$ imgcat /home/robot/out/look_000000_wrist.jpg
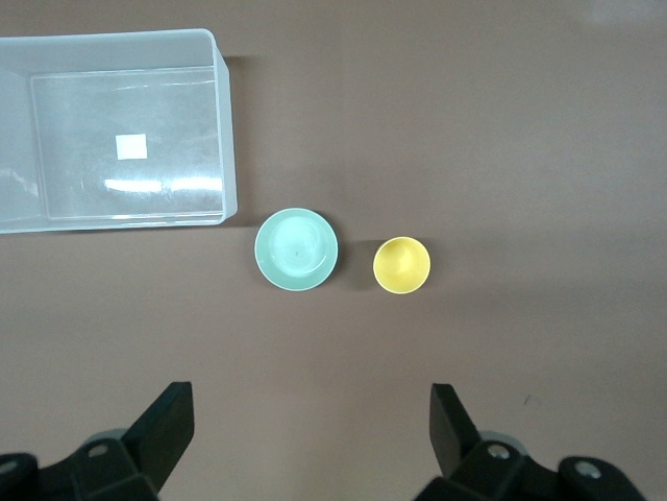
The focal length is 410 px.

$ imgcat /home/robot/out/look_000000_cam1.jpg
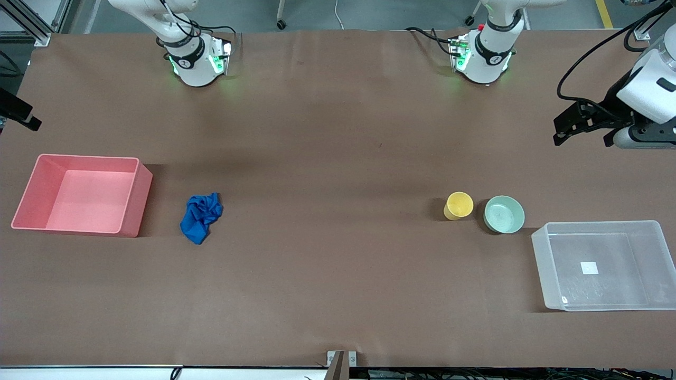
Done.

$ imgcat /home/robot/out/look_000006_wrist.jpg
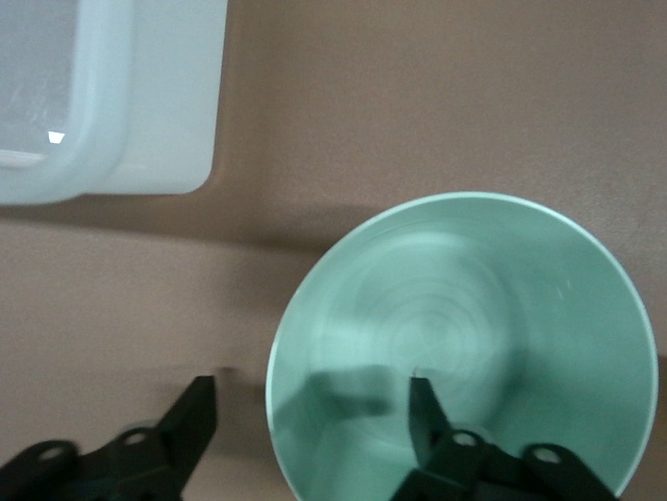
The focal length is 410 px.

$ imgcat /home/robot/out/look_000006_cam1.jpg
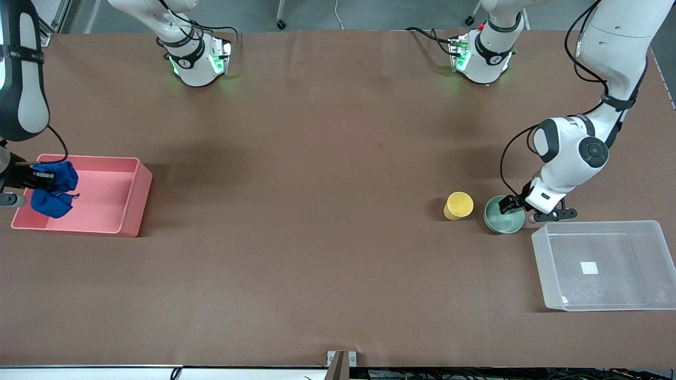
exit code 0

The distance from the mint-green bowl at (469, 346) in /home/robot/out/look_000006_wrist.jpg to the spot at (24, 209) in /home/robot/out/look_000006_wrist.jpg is 18 cm.
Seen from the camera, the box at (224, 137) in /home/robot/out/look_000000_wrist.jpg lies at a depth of 55 cm.
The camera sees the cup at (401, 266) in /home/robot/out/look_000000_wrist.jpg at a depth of 61 cm.
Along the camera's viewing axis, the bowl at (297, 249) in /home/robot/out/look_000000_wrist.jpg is 62 cm out.
